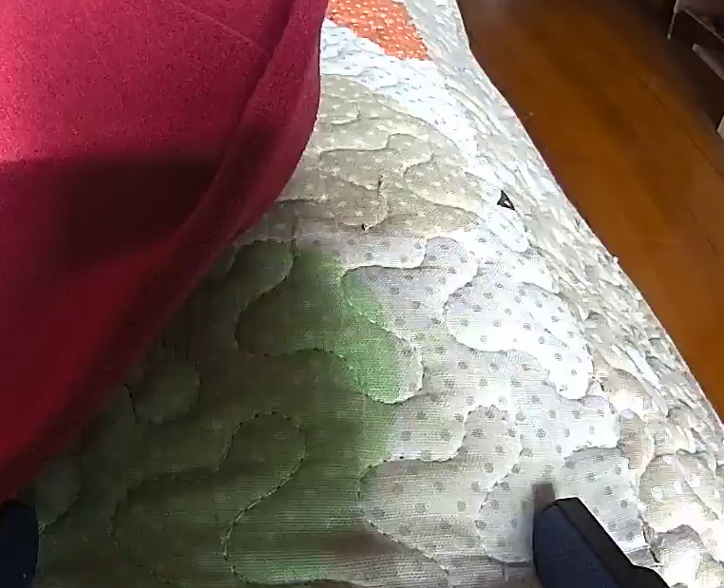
**Question:** How much deeper does point (640, 45) sit in the image than point (390, 454)?
a) 69.6 centimeters
b) 31.8 centimeters
c) 152.5 centimeters
**Answer:** c) 152.5 centimeters

**Question:** How much deeper does point (421, 55) sit in the image than point (52, 462)?
a) 13.8 centimeters
b) 26.8 centimeters
**Answer:** a) 13.8 centimeters

**Question:** How much deeper does point (52, 4) sit in the image than point (39, 520)?
a) 10.1 centimeters
b) 2.8 centimeters
c) 5.3 centimeters
**Answer:** b) 2.8 centimeters

**Question:** camera to point (1, 173) distance pls
a) 20.6 centimeters
b) 10.2 centimeters
c) 5.1 centimeters
d) 2.5 centimeters
**Answer:** b) 10.2 centimeters

**Question:** Q: distance between point (39, 520) and point (421, 55)?
a) 22.2 centimeters
b) 31.7 centimeters
**Answer:** a) 22.2 centimeters

